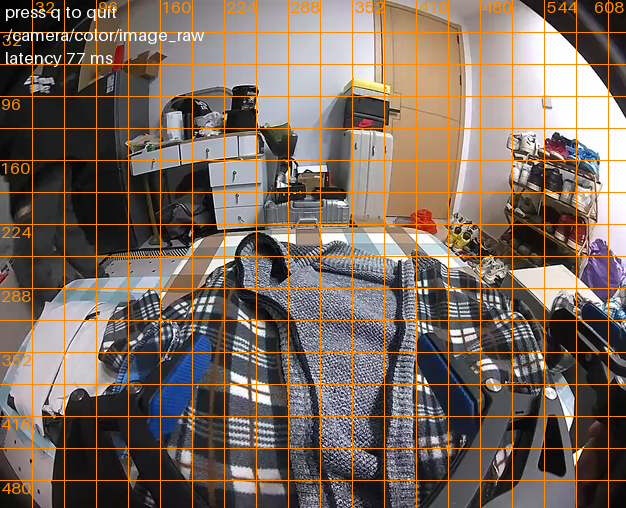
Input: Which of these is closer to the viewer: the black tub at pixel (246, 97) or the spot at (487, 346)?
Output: The spot at (487, 346).
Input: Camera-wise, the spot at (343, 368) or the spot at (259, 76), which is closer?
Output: The spot at (343, 368).
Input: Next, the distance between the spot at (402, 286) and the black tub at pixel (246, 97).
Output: 1335 mm.
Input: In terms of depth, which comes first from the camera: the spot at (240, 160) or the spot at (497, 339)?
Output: The spot at (497, 339).
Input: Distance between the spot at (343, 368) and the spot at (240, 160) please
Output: 1324 mm.
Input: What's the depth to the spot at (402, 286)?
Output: 383 mm.
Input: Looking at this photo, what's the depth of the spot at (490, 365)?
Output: 198 mm.
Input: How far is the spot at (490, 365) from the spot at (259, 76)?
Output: 1958 mm.
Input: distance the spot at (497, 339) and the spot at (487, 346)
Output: 17 mm.
